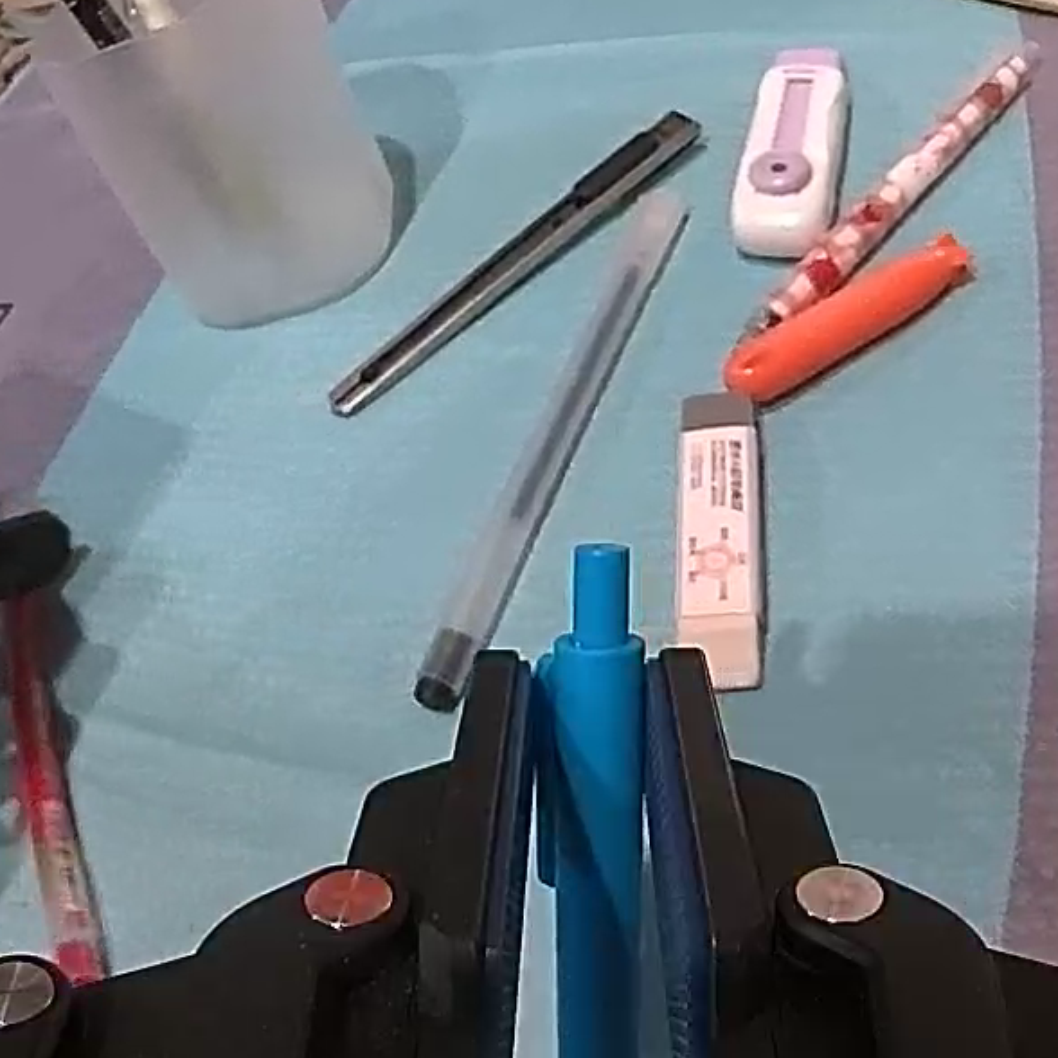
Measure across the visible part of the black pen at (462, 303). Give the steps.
Physical size ≈ 12.5 cm
Edges: (333, 407), (691, 120)
Apparent size = √((691 − 333)² + (407 − 120)²) = 459 px
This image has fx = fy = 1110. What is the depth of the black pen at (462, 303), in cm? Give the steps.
Depth = focal length × physical size ÷ apparent size = 1110 × 12.5 ÷ 459 = 30.2 cm
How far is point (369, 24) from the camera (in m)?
0.399
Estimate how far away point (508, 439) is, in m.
0.255
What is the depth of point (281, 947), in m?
0.073
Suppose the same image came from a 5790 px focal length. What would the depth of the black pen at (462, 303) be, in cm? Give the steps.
Depth = focal length × physical size ÷ apparent size = 5790 × 12.5 ÷ 459 = 157.7 cm
